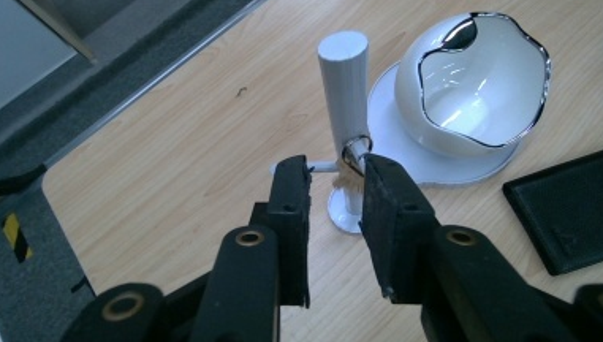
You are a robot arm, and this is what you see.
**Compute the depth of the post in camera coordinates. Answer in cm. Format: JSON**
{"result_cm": 14.2}

